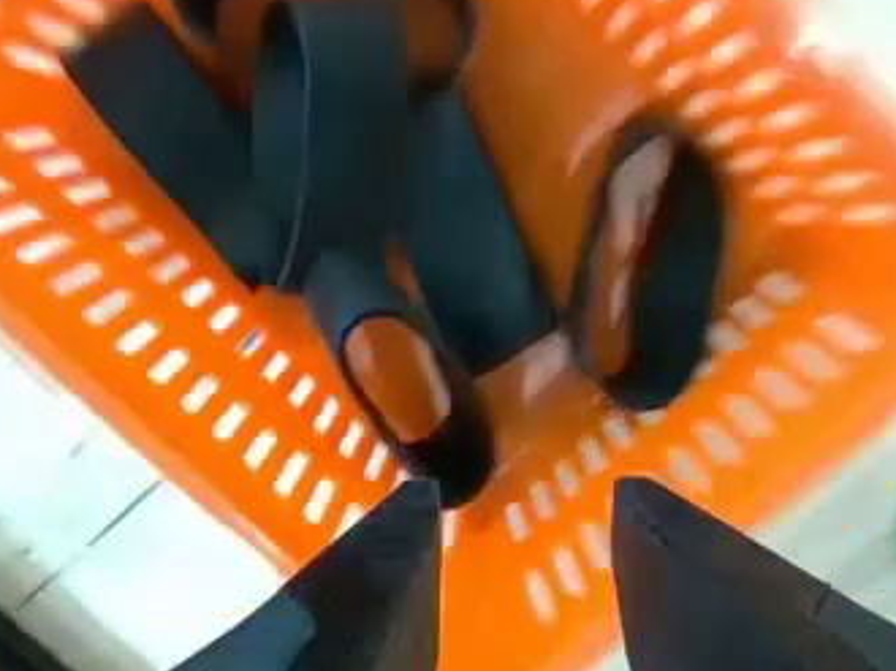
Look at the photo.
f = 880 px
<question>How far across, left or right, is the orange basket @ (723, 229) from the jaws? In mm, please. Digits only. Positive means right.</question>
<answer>39</answer>
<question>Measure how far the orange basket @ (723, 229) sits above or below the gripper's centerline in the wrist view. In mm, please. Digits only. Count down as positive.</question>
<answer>-24</answer>
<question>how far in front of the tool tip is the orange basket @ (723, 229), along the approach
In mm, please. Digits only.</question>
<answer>65</answer>
